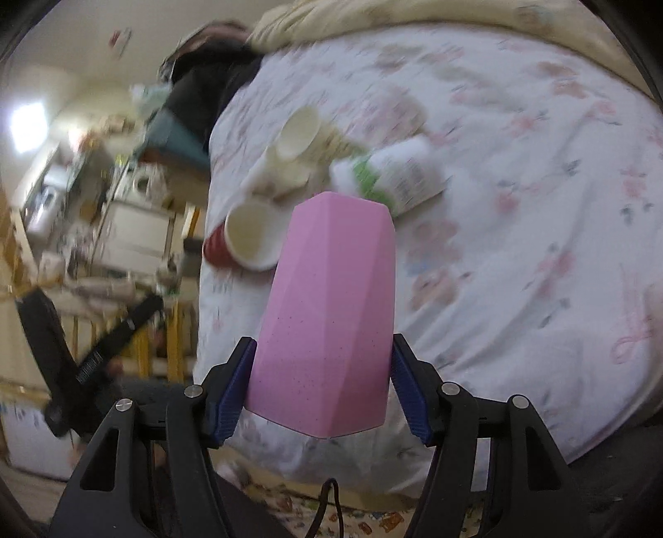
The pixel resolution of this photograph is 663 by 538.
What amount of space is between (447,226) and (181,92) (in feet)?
2.876

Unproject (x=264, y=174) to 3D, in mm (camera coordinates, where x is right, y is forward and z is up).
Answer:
(-70, 292, 126)

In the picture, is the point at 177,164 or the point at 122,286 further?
the point at 122,286

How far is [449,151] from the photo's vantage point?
7.95 inches

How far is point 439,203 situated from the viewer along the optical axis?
19.9cm

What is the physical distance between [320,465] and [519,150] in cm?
35.1

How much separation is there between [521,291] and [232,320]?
0.336m

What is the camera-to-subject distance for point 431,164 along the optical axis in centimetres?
16.8

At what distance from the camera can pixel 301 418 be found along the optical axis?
0.265ft

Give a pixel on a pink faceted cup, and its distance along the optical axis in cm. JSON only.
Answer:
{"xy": [327, 318], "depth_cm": 9.1}

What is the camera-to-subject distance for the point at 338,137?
0.251 metres

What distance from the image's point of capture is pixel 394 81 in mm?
267

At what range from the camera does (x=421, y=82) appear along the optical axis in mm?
236

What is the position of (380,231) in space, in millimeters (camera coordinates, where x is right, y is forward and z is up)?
(25, 103, 19)

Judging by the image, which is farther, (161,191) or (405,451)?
(161,191)

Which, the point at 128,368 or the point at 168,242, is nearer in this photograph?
the point at 128,368

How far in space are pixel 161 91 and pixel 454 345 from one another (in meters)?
1.421

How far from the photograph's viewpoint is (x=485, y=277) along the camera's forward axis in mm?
160
